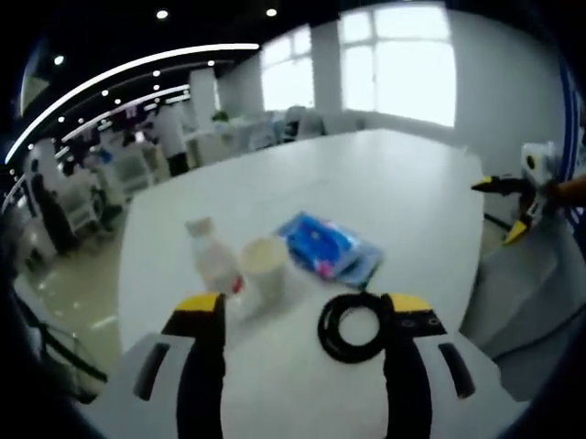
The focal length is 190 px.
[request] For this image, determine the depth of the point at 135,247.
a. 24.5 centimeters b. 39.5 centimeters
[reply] b
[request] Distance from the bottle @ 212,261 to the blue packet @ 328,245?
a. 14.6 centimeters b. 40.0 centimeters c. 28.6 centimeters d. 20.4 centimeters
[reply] d
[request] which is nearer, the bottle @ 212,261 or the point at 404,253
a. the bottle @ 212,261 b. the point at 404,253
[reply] a
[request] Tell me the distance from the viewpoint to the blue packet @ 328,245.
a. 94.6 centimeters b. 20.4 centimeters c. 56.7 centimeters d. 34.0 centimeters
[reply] d
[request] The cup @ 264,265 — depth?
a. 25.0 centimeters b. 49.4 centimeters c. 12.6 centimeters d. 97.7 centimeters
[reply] a
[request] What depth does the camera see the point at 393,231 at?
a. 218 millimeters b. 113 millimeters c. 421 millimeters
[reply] c
